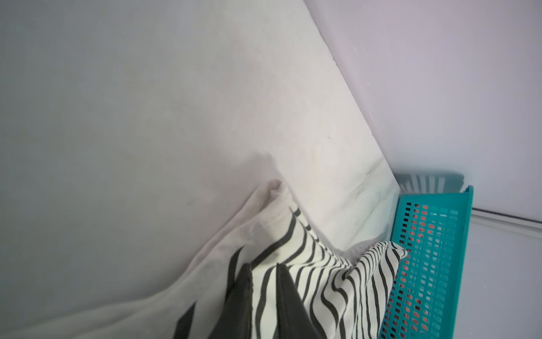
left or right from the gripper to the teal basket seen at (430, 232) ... right
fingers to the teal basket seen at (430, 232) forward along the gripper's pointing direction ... 0.202 metres
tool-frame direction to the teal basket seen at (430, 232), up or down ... down
